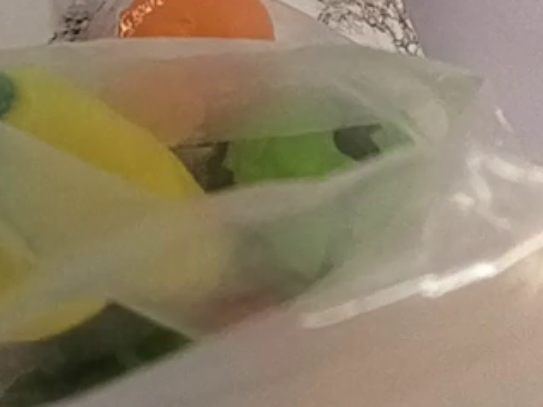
How far are the spot at [500, 47] and the spot at [363, 6] from each other in cm? -> 18.4 centimetres
camera to the spot at [363, 6] distance pls
Answer in cm. -> 49.3 centimetres
What's the camera's distance to the spot at [500, 47] in cm? -> 57.6 centimetres
